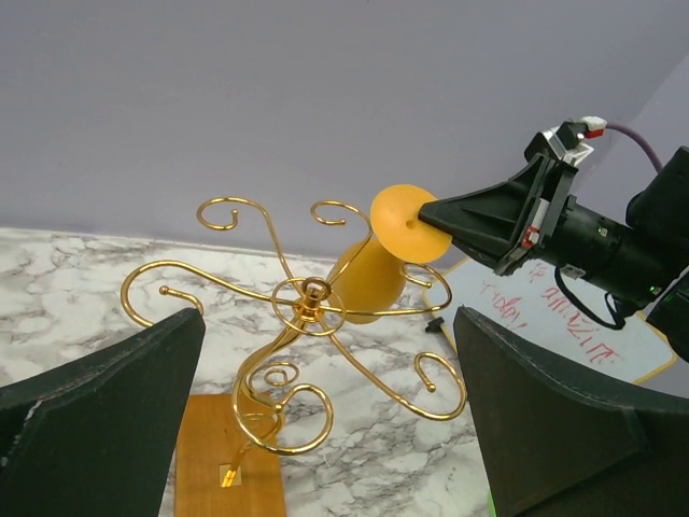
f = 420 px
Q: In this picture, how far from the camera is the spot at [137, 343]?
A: 109 millimeters
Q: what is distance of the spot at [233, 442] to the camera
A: 518 millimeters
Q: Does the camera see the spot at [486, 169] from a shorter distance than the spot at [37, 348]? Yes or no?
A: no
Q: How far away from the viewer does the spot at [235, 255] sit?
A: 793 millimeters
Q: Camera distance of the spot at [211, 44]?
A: 554 millimeters
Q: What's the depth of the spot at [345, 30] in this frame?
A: 578 millimeters
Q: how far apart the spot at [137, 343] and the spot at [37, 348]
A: 557 millimeters
